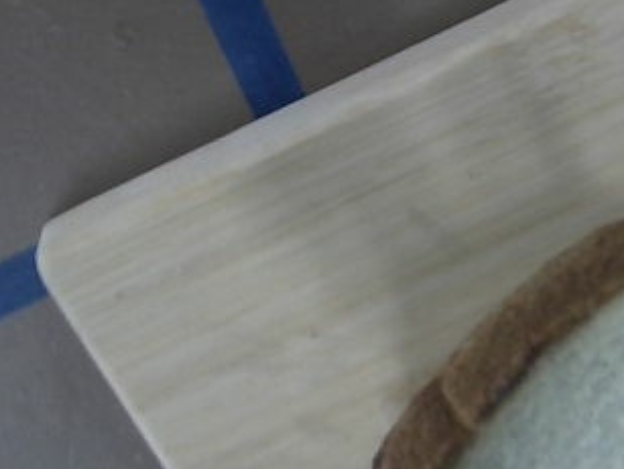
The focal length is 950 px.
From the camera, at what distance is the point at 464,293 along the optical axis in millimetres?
172

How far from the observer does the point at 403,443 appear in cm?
16.4

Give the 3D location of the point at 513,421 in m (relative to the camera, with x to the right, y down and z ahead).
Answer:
(0.033, 0.031, 0.155)

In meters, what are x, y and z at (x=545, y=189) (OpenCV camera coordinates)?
(0.042, -0.008, 0.167)

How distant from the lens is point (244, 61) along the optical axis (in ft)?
0.543

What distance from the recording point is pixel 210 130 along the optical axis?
16.9cm

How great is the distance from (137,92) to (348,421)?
7.2 centimetres

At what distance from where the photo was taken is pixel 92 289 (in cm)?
16.1

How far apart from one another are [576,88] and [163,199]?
0.240 feet

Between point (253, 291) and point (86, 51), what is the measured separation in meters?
0.050

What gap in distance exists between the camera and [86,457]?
189 mm

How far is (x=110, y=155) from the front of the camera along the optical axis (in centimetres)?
16.8

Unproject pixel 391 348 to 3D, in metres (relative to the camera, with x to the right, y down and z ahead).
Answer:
(0.015, 0.021, 0.175)

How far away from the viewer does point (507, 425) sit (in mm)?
155

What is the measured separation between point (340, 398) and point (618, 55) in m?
0.079

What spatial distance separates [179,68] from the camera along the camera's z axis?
0.538 feet

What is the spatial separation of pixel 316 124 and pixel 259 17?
0.022 meters
